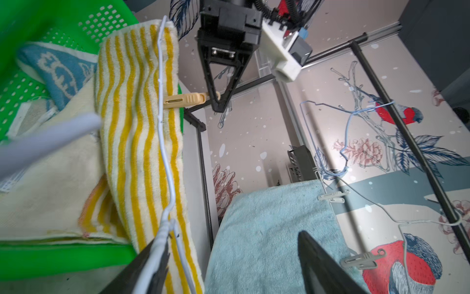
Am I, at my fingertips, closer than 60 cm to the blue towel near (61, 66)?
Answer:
Yep.
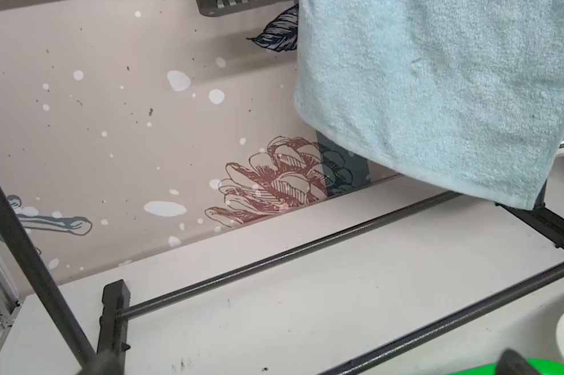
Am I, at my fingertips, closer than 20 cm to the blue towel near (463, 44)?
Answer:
Nope.
